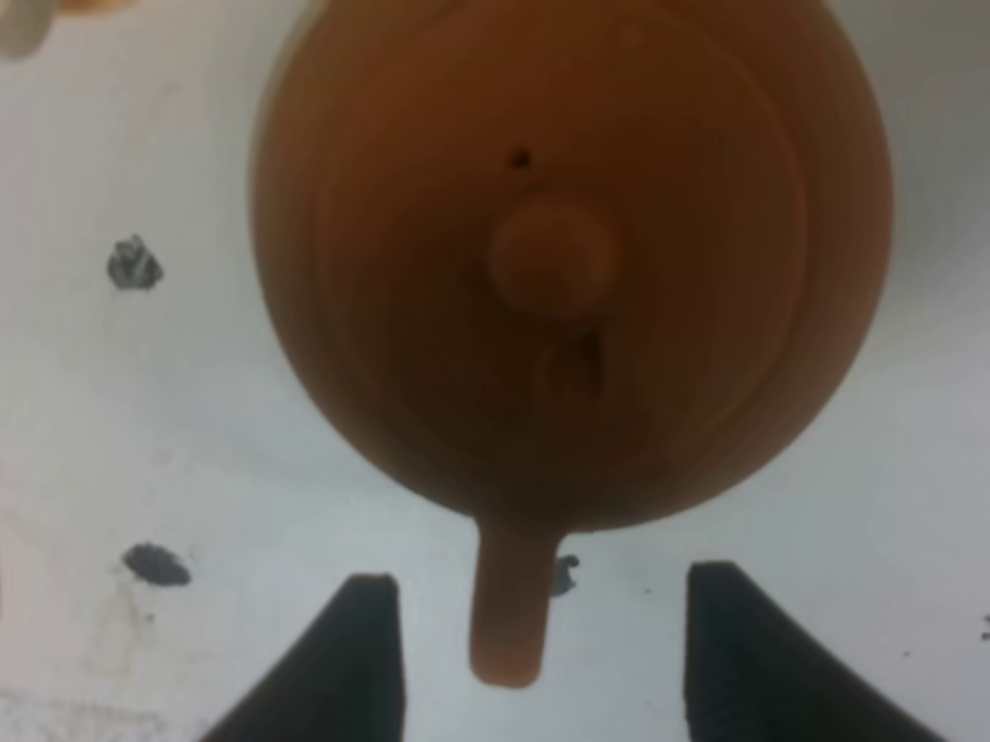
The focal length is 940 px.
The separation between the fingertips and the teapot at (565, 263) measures 4.5cm.
